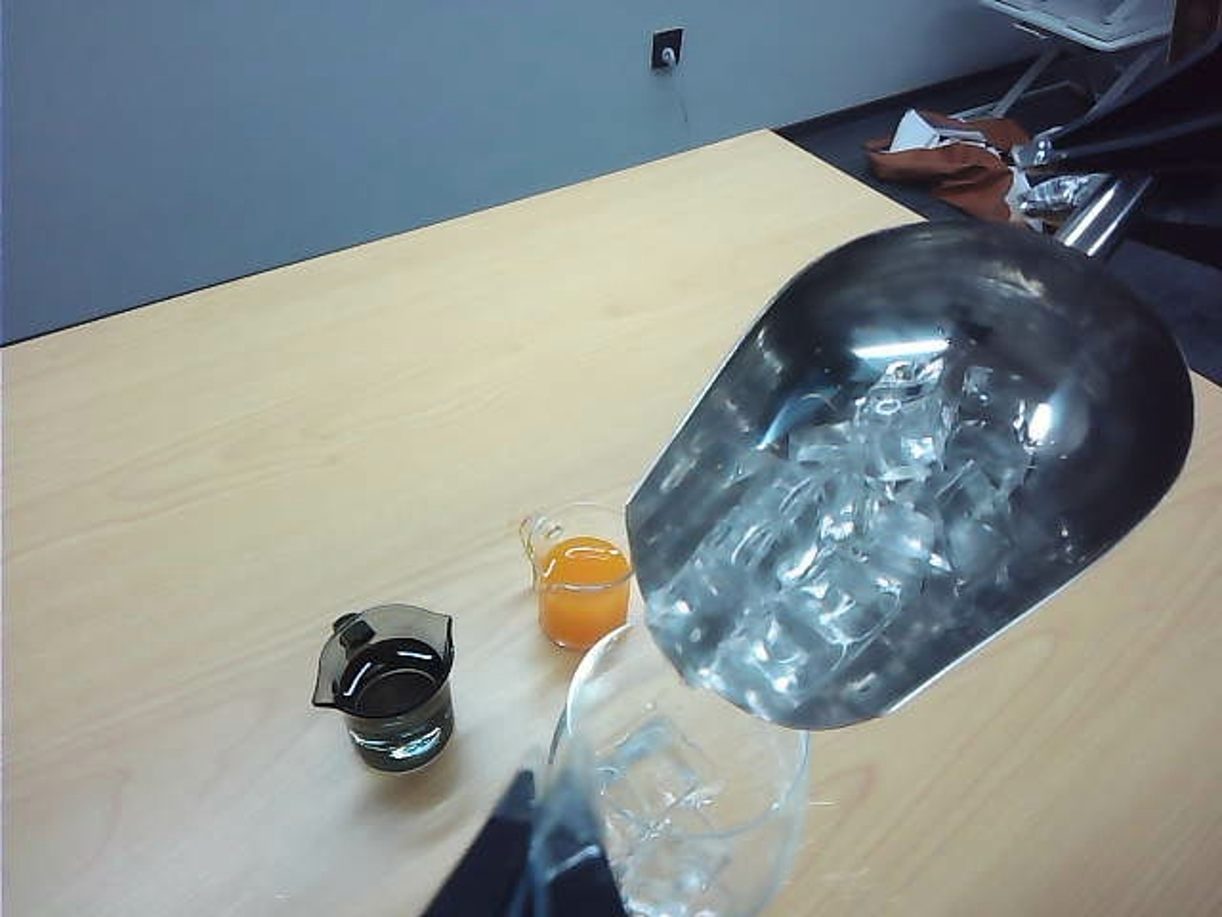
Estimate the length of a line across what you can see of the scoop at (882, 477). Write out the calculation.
Physical size ≈ 16.6 cm
Edge pixels: (679, 667), (1104, 271)
Size in the image = √((1104 − 679)² + (667 − 271)²) = 581 px
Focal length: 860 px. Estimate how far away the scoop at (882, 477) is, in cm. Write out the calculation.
Distance = focal length × physical size ÷ size in the image = 860 × 16.6 ÷ 581 = 24.6 cm
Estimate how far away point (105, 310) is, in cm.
175.1
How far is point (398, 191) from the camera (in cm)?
198.6
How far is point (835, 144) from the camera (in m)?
2.862
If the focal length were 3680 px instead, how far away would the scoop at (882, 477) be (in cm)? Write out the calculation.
Distance = focal length × physical size ÷ size in the image = 3680 × 16.6 ÷ 581 = 105.1 cm
